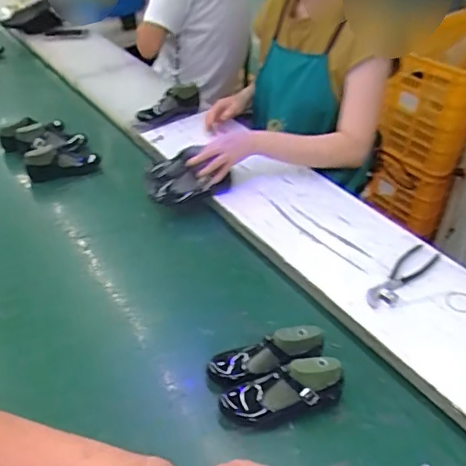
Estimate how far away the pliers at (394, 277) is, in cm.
96.3
